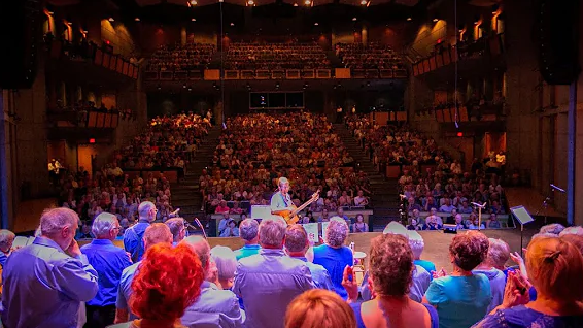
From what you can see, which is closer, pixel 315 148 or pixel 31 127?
pixel 31 127

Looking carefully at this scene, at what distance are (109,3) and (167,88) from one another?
514 cm

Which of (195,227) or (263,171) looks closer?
(195,227)

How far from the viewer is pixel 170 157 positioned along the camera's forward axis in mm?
17210

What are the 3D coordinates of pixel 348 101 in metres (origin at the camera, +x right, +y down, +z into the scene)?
(3.59, -3.92, 29.19)

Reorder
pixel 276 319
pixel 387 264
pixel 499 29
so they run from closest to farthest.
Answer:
pixel 387 264
pixel 276 319
pixel 499 29

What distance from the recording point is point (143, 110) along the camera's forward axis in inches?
931

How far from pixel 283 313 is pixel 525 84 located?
1560 cm

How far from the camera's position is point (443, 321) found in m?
2.57

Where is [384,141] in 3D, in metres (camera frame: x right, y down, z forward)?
(3.80, -0.91, 19.00)

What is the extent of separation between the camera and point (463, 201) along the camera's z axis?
11.9 metres

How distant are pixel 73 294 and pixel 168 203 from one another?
966cm

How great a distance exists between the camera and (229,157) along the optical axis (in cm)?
1665

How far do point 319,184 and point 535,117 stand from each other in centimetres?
774

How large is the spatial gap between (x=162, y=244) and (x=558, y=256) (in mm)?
1610

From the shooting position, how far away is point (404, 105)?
26216mm

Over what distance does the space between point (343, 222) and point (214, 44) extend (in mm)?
28011

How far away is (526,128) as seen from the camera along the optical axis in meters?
15.8

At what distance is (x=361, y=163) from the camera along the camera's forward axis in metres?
18.4

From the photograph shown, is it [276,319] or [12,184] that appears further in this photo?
[12,184]

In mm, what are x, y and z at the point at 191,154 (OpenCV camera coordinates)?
(-3954, -388, 18348)

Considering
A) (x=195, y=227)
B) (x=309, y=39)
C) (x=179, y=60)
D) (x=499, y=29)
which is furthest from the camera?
(x=309, y=39)

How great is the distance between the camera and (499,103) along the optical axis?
1621 cm
